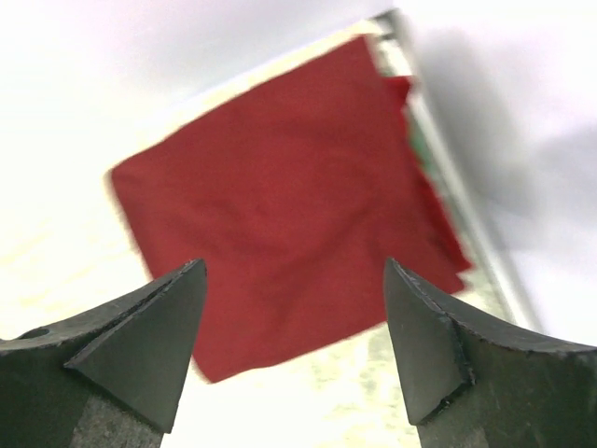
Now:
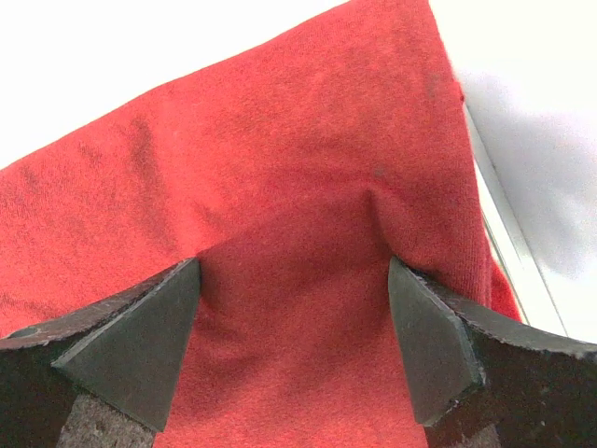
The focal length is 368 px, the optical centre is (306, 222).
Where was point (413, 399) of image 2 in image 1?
on the gripper
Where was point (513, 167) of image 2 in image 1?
[456, 136]
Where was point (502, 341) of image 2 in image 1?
on the gripper
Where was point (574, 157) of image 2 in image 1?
[476, 120]
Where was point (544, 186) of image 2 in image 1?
[469, 142]
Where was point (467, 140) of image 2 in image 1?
[409, 96]
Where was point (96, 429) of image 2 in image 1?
on the gripper
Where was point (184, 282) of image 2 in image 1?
on the gripper
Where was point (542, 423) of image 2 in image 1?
on the gripper
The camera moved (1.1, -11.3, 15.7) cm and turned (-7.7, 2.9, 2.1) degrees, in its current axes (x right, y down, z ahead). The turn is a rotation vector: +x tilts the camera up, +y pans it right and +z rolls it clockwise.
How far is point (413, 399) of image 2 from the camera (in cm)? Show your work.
Same point in image 1: it moves with the camera, so can't triangulate
Estimated depth ≈ 11.4 cm
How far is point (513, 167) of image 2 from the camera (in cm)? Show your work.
Same point in image 1: (456, 136)
Lens distortion: small
Corrected for the turn = (456, 136) rotated by (7.7, -2.9, -2.1) degrees = (436, 79)
Parallax in y = 79 - 167 = -88 px
Pixels from centre = 79 - 222 = -143 px
Depth = (focal length × move down - pixels from centre × move ahead) / parallax = (368 × (-11.3) - (-143) × 15.7) / (-88) = (-4158.4 - (-2245.1)) / (-88) = -1913.3 / (-88) = 21.7 cm
